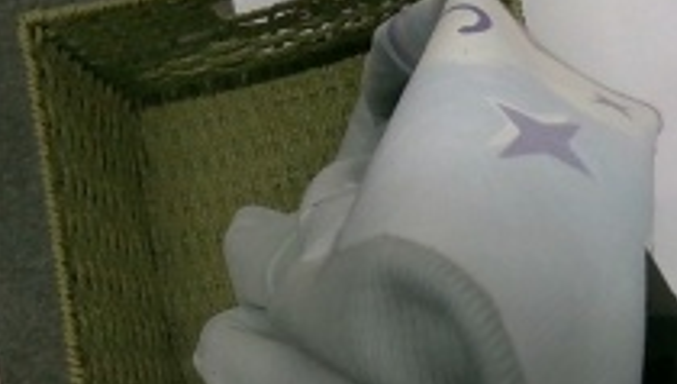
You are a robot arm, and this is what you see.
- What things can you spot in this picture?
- A woven basket, pale patterned material and grey bunched material
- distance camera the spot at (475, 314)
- 2.5 inches
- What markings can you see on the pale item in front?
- It has purple star shapes and a curved purple mark.
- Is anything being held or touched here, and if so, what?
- Pale, soft-looking patterned material
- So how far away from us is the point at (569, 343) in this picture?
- 2.6 inches
